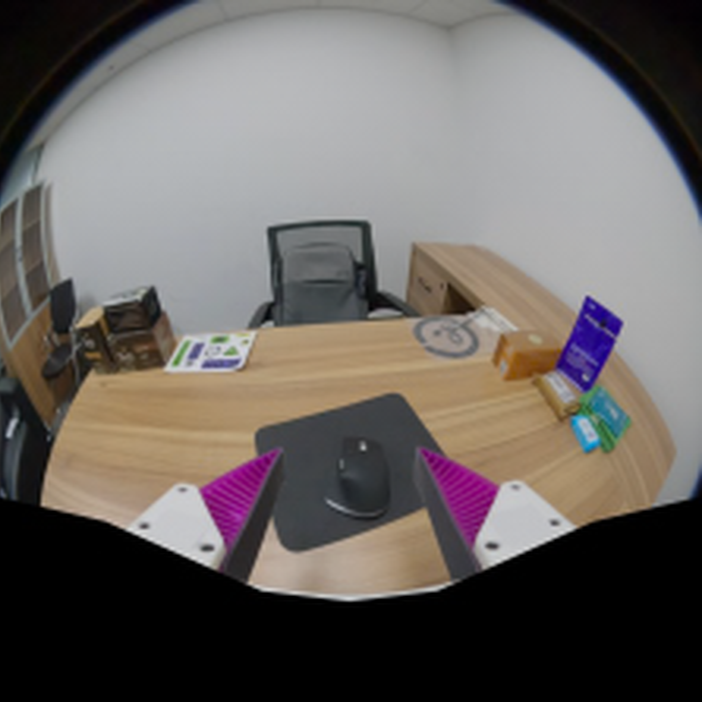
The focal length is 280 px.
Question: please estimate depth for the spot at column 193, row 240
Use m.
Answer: ~1.43 m

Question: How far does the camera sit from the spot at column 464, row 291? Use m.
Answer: ~0.90 m

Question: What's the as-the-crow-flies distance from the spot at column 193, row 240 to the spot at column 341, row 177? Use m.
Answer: ~0.99 m

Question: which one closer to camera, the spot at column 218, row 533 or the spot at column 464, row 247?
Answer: The spot at column 218, row 533

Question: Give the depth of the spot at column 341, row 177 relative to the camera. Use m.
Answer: ~1.37 m

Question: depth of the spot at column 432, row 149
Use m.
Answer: ~1.30 m

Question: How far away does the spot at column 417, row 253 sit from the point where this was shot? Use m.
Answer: ~1.29 m

